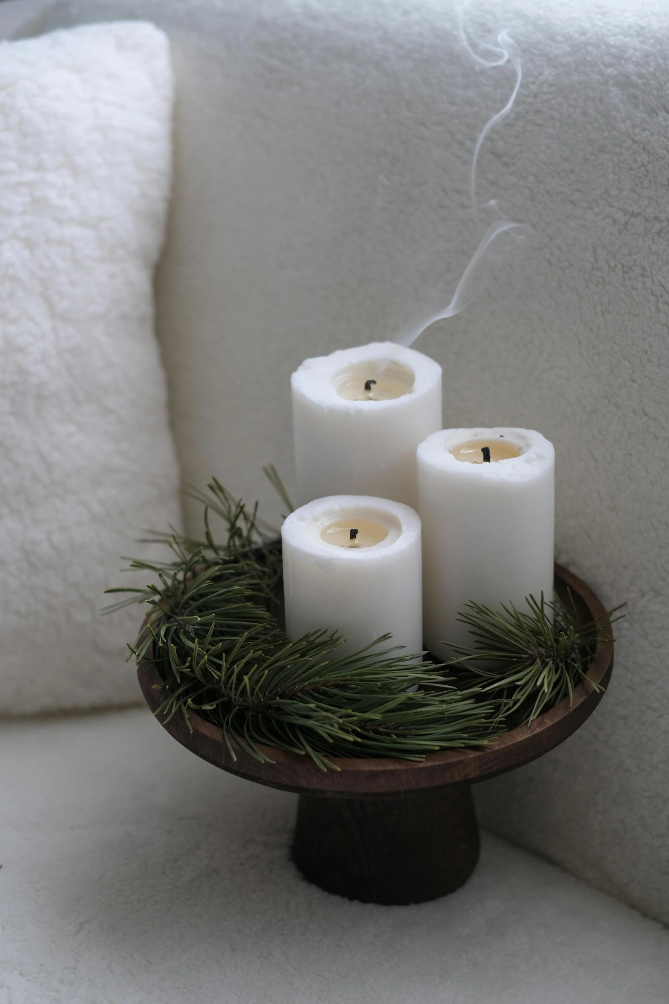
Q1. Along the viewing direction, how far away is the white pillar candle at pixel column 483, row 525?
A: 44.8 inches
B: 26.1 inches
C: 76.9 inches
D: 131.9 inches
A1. B

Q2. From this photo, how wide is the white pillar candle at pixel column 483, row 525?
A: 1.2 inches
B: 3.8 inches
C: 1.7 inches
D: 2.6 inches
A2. D

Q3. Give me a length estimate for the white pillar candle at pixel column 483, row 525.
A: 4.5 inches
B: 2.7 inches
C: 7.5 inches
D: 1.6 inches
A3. A

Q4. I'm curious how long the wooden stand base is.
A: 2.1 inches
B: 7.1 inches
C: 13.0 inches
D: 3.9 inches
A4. D

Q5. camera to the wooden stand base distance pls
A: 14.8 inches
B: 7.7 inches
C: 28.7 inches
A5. C

